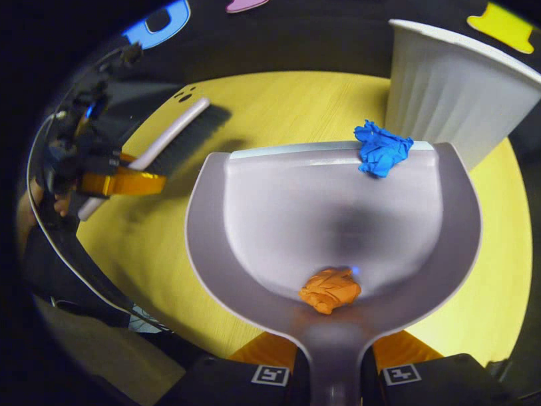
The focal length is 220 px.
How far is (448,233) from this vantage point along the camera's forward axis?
4.28 inches

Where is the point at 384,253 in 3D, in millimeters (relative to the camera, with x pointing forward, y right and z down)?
(129, 79, 41)

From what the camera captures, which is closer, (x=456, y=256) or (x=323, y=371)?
(x=323, y=371)

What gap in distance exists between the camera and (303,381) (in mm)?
56

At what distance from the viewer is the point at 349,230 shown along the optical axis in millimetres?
144

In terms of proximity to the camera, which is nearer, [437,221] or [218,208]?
[437,221]

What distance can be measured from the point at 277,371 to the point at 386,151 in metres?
0.167

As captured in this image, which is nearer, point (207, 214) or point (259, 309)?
point (259, 309)

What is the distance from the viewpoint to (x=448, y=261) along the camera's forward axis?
0.093 metres

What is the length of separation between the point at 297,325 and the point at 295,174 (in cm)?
12.5

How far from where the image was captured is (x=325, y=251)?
145 mm

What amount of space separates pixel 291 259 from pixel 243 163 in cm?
10.2

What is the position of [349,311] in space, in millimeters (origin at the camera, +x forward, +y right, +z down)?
(111, 46, 78)

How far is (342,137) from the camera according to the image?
0.296m

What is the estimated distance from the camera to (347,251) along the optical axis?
139 mm

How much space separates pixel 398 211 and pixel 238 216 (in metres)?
0.127

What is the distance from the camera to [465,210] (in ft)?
0.325
